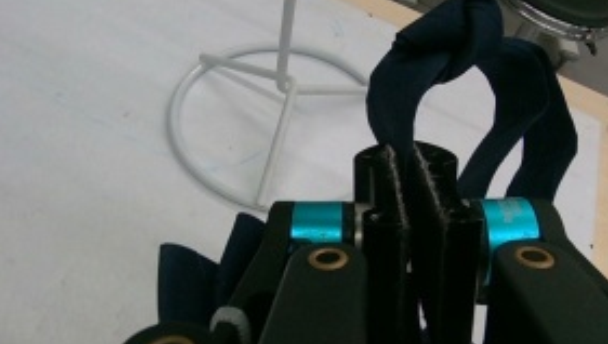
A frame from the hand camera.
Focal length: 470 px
**I need the depth offset of point [204, 202] relative to the dark blue strap at [513, 87], please. Use cm. Just the number.**
12.2

**Give the depth of point [295, 169] relative to the camera. Use cm. Just the number.**
26.5

**What is the Euclidean distance between point [204, 202] and the dark blue strap at [513, 87]? Use cm. Just the number.**
16.6

**How far do you reckon point [301, 24] is from point [213, 187]? Use cm. Just the number.**
16.1

